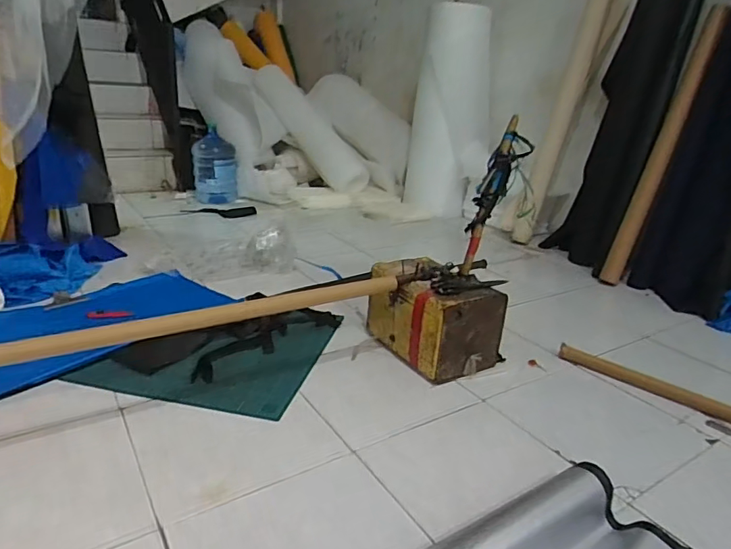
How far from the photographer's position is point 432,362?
128.1 centimetres

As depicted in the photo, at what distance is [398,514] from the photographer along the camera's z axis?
912 millimetres

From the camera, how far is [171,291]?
5.646 feet

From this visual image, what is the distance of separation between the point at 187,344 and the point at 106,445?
414mm

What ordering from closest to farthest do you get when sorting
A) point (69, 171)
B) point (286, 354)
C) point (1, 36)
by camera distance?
point (286, 354) < point (1, 36) < point (69, 171)

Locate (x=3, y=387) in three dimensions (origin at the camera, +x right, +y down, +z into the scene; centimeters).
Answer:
(-88.5, 27.5, 122.6)

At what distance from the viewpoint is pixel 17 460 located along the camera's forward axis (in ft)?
3.295

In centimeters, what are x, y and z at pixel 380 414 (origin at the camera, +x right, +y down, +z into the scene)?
(3.6, 33.5, 119.7)

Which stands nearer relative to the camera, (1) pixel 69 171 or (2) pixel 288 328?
(2) pixel 288 328

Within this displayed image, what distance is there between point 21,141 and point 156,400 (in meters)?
1.087

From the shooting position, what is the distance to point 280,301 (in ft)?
5.146

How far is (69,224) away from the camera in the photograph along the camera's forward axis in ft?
6.942

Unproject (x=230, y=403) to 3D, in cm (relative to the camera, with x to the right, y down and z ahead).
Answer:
(-31.7, 30.3, 117.2)

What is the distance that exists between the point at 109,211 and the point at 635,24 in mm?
2323

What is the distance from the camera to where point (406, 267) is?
4.673ft

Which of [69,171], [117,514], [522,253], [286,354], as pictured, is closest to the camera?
[117,514]

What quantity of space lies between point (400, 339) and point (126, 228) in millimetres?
1581

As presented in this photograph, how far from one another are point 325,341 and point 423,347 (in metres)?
0.329

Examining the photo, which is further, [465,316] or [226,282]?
[226,282]

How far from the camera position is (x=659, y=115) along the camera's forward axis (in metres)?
1.812

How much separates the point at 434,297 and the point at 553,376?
1.491 feet

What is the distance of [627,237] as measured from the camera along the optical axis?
1.822 meters

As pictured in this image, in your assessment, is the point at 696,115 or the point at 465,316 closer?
the point at 465,316
